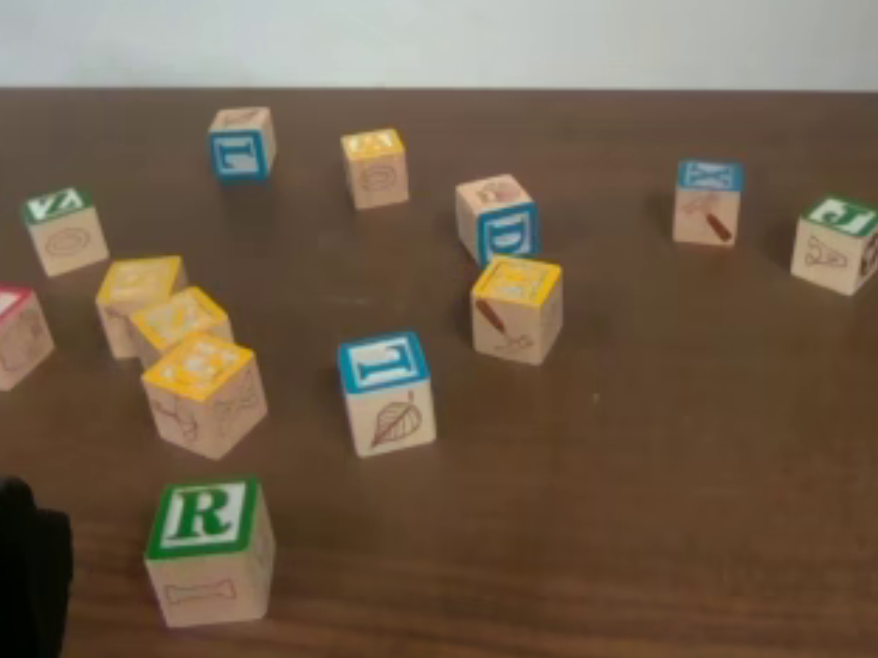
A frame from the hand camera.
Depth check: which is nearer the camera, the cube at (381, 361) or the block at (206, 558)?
block

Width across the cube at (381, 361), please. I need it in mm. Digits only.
29

